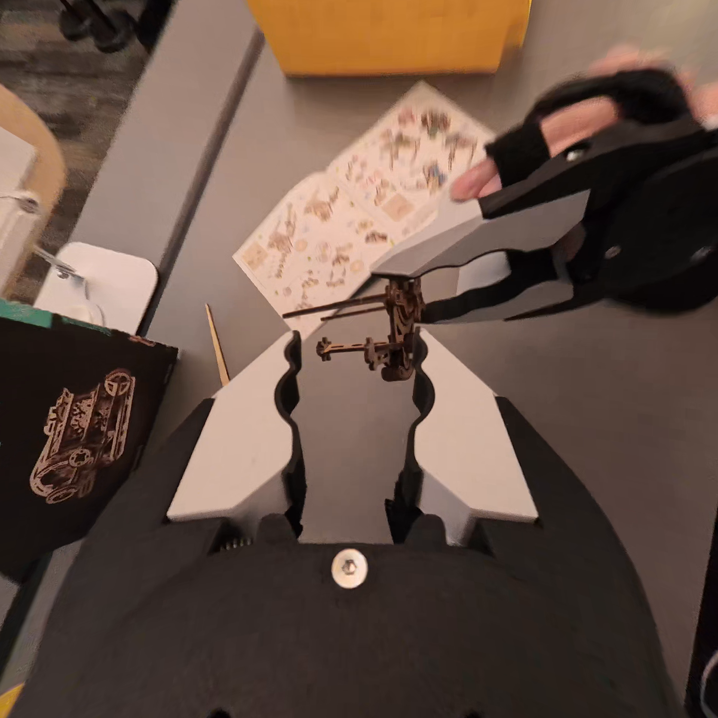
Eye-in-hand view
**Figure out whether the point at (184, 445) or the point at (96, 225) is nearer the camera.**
The point at (184, 445) is closer.

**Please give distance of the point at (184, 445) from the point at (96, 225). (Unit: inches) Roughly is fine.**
About 20 inches.

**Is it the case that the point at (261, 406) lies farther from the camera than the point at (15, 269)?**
no

